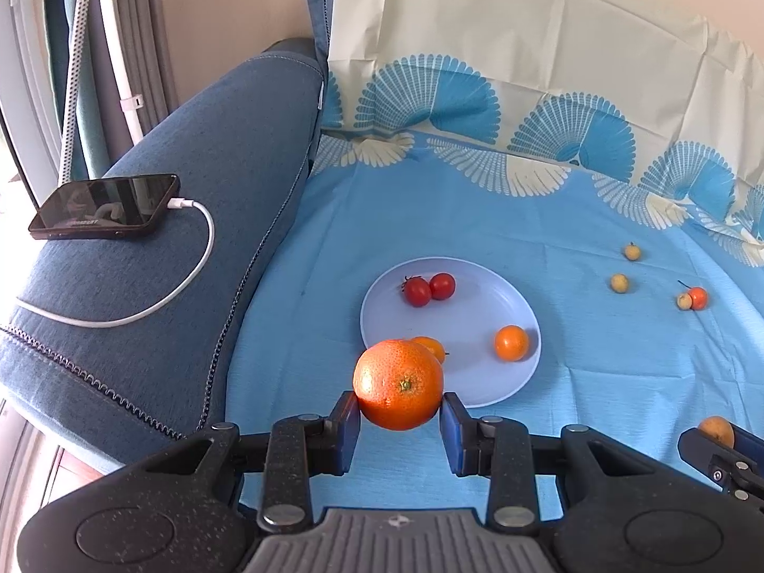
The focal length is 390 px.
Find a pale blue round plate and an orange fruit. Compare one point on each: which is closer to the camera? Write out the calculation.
Pale blue round plate: at (484, 303), depth ≈ 45.8 cm
Orange fruit: at (396, 374), depth ≈ 13.7 cm
Comparison: 13.7 < 45.8
Closer to the camera: orange fruit
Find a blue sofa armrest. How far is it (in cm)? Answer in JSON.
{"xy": [116, 392], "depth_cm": 21.1}
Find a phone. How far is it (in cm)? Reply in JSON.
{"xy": [128, 205], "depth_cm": 26.5}
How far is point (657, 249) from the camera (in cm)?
57.6
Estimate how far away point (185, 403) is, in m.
0.275
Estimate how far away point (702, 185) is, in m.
0.641
